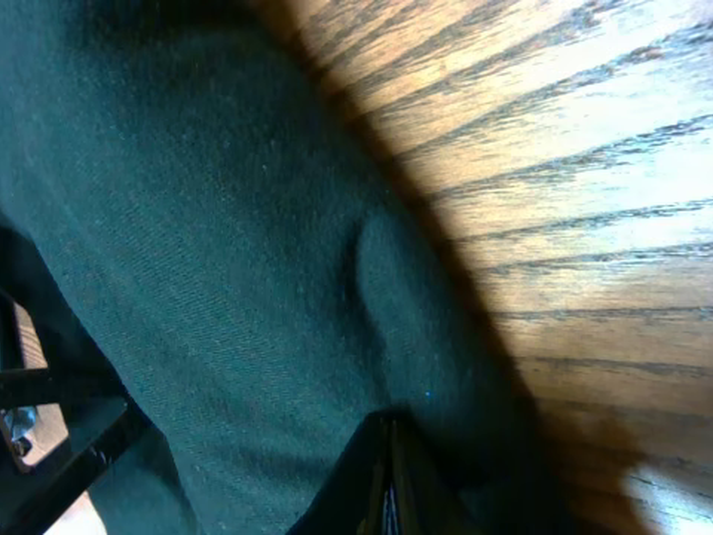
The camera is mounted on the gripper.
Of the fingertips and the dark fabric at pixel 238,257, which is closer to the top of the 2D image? the dark fabric at pixel 238,257
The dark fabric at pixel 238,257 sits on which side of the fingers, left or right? left
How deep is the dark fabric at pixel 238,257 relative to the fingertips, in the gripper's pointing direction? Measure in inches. ~1.0 in
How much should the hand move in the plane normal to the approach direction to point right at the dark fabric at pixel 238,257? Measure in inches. left 1.3 in, up 1.1 in
